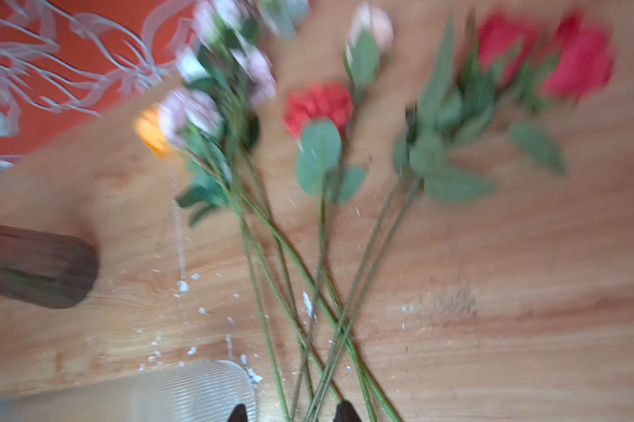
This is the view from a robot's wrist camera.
Horizontally speaking, does the dark vase need to move left or right to be in the middle of the image? right
In the wrist camera image, does the dark vase need to be moved right or left to be at the red rose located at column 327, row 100? right
If the robot picked up the red rose and carried it over to the dark vase, would it move up or down in the image? down
Would the fingertips end up short of the red rose if the gripper moved forward exactly 12 cm? True or false? true
